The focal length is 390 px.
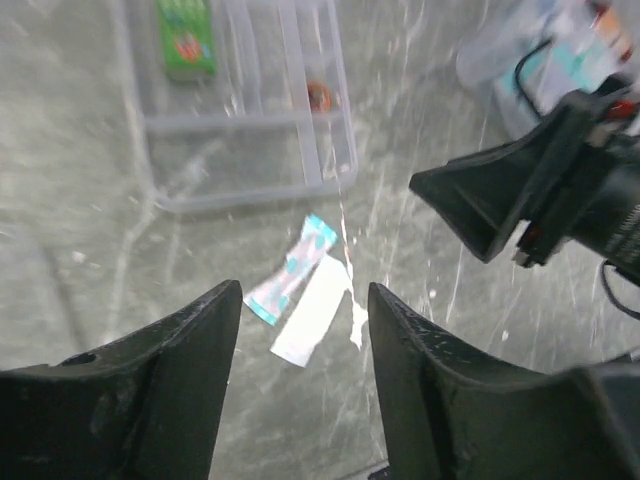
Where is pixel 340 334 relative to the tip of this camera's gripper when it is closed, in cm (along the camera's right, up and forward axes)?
(1.7, -5.7, 17.4)

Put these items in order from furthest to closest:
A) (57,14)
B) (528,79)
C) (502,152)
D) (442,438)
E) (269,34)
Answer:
(528,79) → (269,34) → (57,14) → (502,152) → (442,438)

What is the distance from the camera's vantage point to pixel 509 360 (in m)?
0.406

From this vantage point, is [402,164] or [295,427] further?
[402,164]

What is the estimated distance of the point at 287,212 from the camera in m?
0.305

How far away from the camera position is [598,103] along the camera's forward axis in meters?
0.170

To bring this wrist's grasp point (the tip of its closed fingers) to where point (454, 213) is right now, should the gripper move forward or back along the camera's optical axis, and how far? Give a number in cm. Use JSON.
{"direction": "forward", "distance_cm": 10.5}

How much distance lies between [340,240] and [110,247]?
0.169m

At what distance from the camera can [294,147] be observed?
1.011 ft

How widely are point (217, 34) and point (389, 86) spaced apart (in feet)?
0.496

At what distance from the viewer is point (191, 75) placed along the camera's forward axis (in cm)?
26.7

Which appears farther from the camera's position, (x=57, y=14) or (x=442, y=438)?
(x=57, y=14)

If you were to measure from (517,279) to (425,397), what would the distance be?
39.2 cm

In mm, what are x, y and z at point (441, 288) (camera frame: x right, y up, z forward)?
(116, -43, 369)

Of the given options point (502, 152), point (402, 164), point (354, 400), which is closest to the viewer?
point (502, 152)

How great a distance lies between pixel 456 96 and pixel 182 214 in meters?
0.281

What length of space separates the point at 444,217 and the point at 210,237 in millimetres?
163

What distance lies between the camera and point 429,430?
68 millimetres

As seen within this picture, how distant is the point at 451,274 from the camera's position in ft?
1.227

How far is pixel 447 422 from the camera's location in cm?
5.9

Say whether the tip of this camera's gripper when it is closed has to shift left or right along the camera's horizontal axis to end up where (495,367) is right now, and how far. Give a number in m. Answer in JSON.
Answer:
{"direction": "right", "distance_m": 0.031}

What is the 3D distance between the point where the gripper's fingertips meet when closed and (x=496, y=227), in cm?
13.4

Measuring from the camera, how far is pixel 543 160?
7.59 inches

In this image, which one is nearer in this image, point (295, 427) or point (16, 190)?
point (16, 190)

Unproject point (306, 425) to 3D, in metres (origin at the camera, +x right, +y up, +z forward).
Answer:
(-0.010, -0.146, 0.311)

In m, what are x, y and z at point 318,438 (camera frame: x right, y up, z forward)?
(0.000, -0.159, 0.315)

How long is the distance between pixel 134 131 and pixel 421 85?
251 mm
